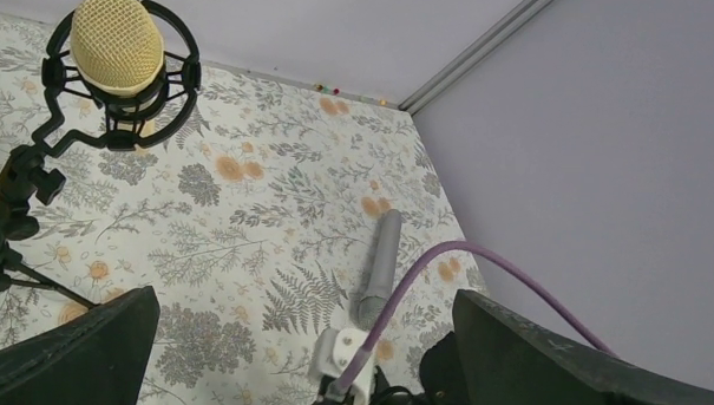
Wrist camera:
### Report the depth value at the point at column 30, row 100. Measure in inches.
20.7 inches.

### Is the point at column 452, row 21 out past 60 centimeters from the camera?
Yes.

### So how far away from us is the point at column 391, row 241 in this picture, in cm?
79.3 centimeters.

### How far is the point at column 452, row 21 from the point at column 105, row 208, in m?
0.676 meters.

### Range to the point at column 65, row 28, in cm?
30.4 centimeters.

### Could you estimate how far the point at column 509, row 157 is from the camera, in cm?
99.3 centimeters.

